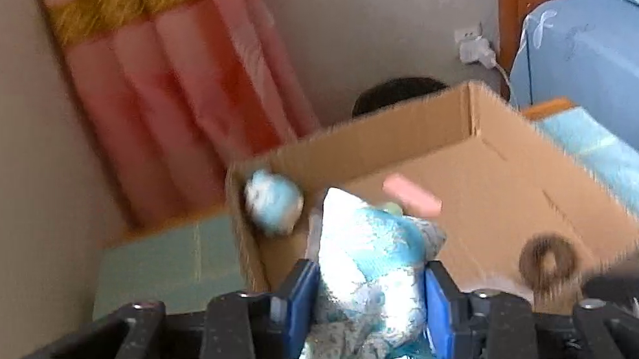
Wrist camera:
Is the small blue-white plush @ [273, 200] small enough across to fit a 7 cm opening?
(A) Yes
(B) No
A
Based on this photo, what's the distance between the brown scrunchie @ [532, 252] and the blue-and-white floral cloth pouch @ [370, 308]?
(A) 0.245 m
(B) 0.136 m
A
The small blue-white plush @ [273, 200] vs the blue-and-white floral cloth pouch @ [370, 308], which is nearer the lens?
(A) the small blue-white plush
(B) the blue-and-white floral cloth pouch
B
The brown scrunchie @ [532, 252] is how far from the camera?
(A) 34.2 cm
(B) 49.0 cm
A
